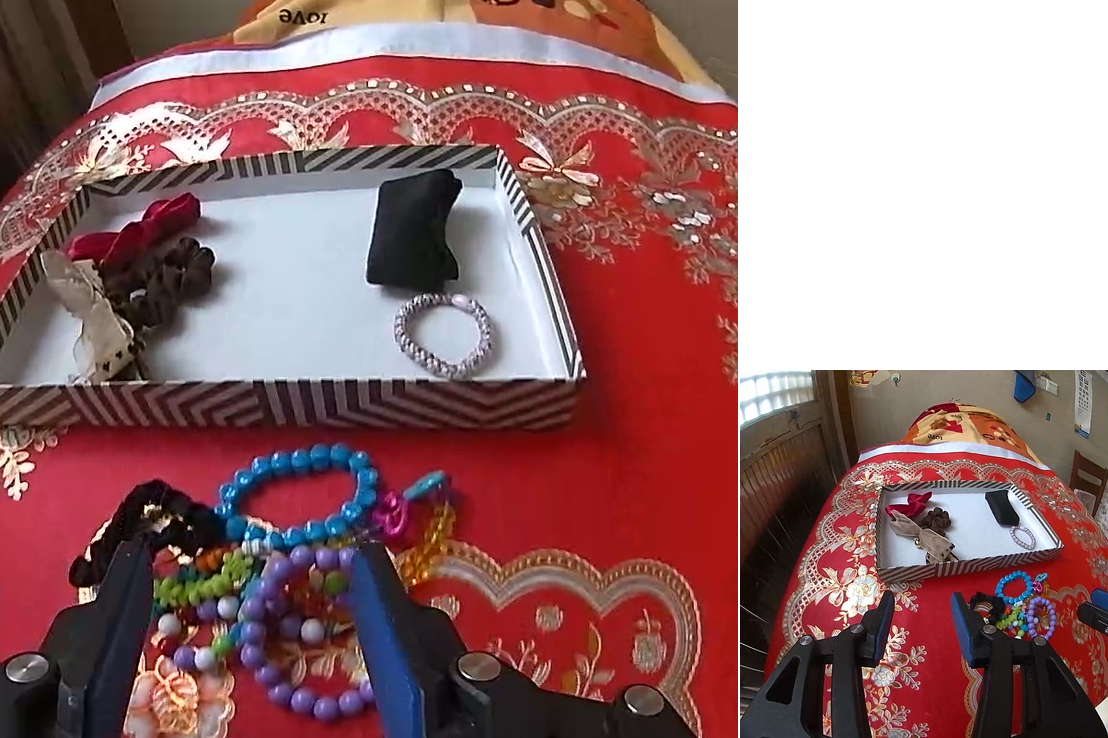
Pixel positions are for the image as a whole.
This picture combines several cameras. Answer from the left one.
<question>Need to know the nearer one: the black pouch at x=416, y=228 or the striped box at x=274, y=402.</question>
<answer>The striped box</answer>
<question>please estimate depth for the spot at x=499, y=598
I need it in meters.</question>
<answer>0.215 meters</answer>
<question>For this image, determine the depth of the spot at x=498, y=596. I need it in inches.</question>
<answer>8.5 inches</answer>
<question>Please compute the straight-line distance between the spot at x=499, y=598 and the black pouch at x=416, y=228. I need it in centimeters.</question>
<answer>21.0 centimeters</answer>
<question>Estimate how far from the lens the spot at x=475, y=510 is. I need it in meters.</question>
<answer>0.242 meters</answer>
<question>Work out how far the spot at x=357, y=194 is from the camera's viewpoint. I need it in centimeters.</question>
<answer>41.2 centimeters</answer>
